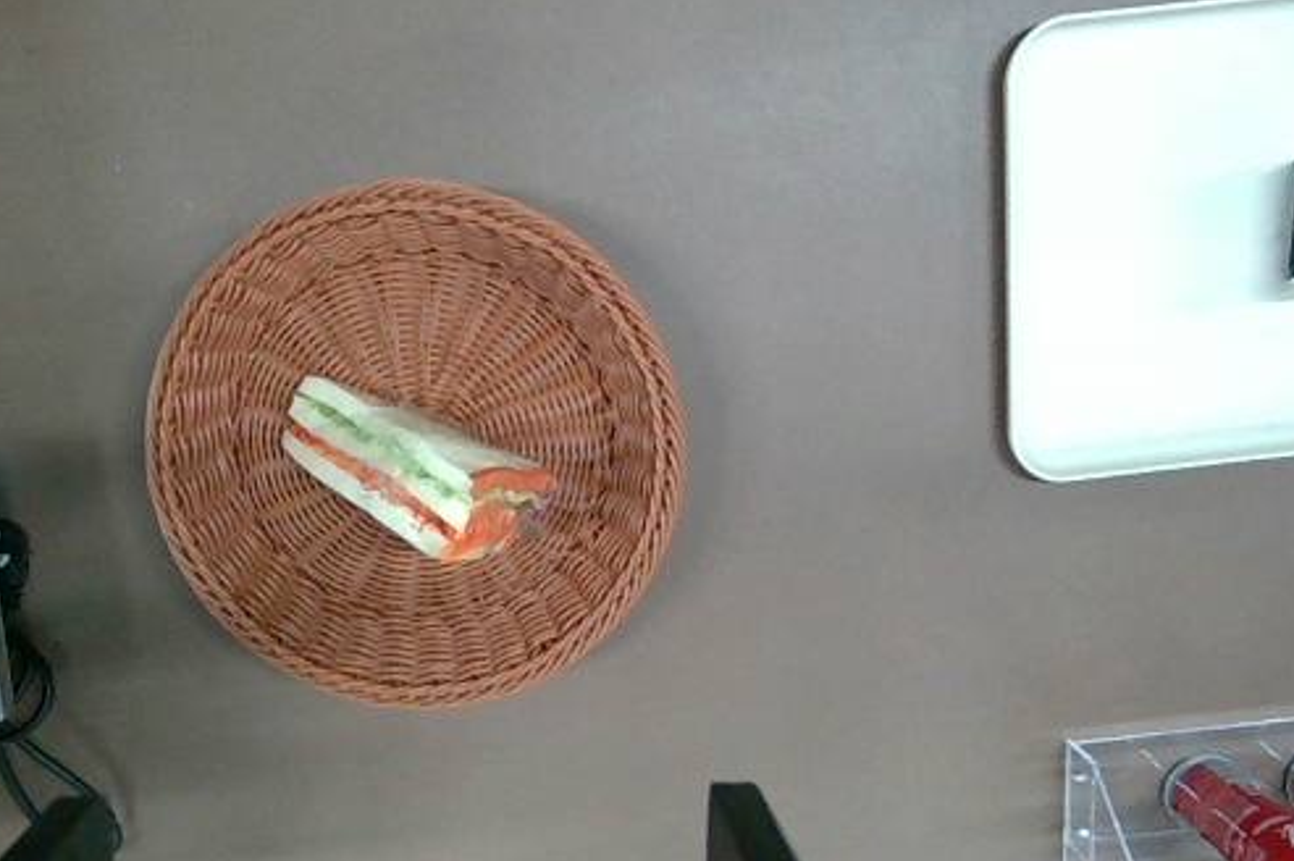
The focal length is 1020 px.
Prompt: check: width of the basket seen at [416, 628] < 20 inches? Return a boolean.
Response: true

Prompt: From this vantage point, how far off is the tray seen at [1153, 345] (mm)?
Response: Roughly 606 millimeters from the viewpoint.

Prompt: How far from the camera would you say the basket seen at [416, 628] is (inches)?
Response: Around 24.3 inches.

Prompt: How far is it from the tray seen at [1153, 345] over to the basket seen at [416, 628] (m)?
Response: Looks like 0.474 meters.

